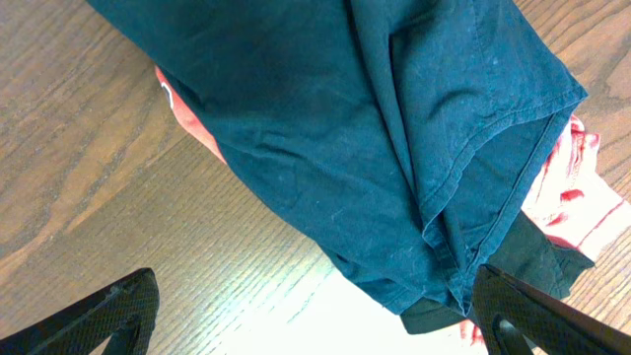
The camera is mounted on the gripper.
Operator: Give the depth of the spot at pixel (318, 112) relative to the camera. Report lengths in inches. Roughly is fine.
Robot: 9
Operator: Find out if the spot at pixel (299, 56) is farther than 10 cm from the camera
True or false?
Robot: True.
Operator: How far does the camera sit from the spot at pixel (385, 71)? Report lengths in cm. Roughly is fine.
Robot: 21
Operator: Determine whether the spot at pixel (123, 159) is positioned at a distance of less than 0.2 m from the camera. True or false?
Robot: False.
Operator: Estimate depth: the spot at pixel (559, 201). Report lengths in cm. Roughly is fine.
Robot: 27
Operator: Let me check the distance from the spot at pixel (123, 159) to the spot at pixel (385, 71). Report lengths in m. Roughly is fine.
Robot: 0.20
